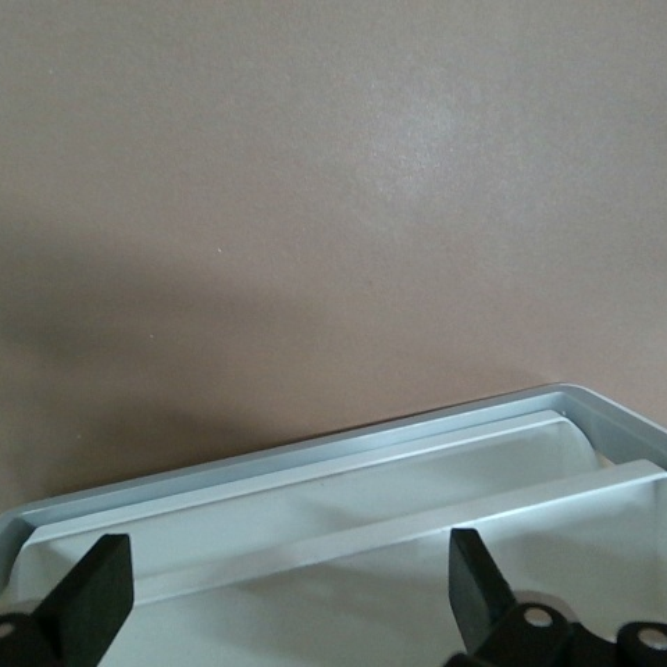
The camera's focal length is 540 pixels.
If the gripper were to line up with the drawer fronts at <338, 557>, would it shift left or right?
Right.

